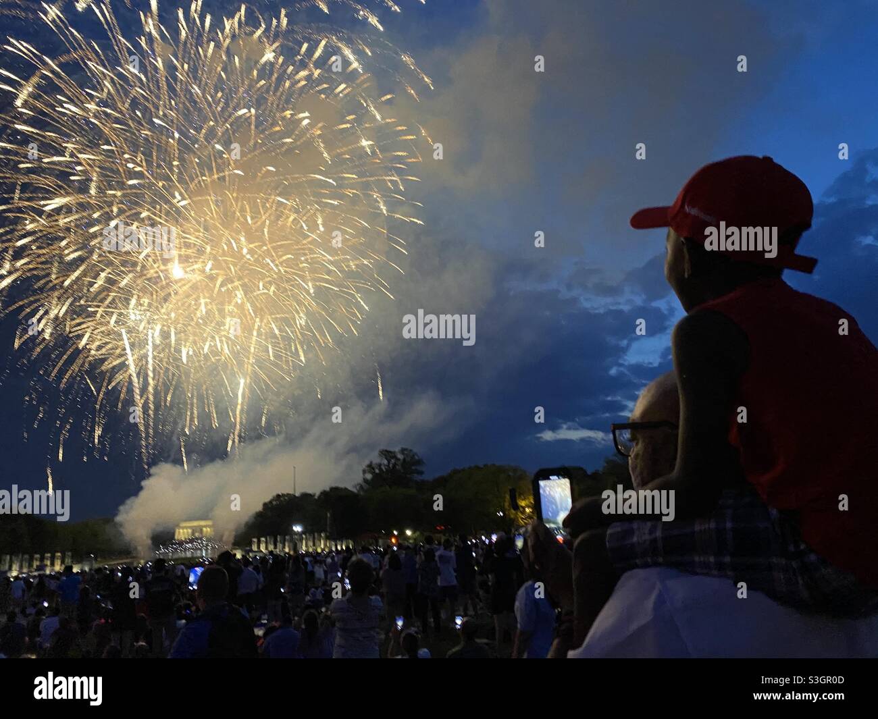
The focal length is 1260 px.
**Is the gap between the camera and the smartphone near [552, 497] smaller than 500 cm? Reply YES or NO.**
YES.

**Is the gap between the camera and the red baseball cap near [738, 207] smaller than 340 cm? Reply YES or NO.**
YES.

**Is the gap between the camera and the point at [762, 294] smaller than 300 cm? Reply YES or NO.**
YES.

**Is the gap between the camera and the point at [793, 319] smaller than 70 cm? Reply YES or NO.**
NO.

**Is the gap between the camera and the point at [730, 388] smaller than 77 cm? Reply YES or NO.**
NO.

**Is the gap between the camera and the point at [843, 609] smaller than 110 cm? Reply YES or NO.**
NO.

